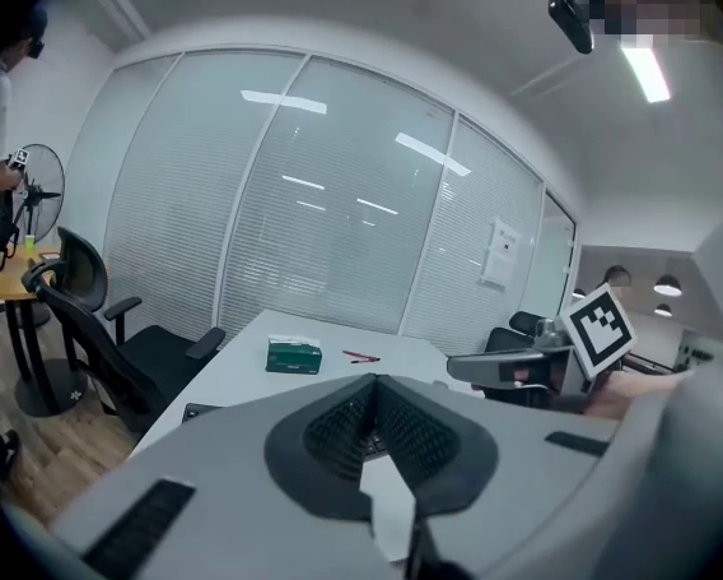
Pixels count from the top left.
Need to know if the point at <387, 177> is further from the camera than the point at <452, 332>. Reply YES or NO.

NO

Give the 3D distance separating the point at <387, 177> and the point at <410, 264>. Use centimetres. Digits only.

52.5

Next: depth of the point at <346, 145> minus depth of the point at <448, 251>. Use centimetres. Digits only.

-22.5

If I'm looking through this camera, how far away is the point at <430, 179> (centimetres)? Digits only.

103.6

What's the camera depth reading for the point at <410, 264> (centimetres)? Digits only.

111.1

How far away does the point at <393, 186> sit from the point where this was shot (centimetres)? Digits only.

100.7

